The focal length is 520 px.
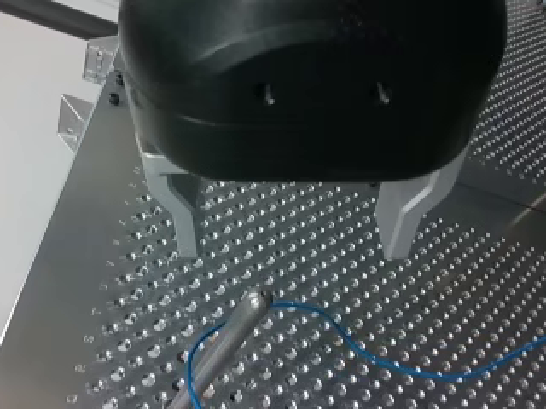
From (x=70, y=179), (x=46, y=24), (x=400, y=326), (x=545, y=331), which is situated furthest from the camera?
(x=46, y=24)

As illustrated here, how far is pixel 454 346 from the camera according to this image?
45.0 centimetres

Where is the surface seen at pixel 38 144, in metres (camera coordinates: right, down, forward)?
(-0.214, -0.055, 0.469)

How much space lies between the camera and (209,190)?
1.491 ft

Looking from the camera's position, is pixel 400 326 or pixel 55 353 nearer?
pixel 55 353

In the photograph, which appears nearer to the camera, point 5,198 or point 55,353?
point 55,353

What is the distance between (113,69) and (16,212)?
0.589 feet

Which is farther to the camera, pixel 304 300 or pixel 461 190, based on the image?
pixel 461 190

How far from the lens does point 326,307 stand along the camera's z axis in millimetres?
425

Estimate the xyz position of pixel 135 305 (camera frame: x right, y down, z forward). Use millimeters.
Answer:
(-96, 71, 358)

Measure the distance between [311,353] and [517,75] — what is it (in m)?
0.693

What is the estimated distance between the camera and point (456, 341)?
454 mm

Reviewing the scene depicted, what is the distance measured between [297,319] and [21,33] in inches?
16.71

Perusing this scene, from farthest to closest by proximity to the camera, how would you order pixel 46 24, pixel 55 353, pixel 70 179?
pixel 46 24 > pixel 70 179 > pixel 55 353

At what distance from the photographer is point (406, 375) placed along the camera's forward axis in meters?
0.411

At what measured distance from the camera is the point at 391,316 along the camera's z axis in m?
0.445

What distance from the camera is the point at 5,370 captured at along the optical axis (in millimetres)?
301

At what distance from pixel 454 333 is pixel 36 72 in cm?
47.7

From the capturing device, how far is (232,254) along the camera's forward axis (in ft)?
1.375

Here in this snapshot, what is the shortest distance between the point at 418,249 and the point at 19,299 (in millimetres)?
357

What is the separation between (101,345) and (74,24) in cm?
39.9

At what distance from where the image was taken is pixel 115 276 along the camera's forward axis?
1.204 ft

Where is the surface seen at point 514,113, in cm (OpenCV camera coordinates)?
(35.4, -13.4, 78.3)
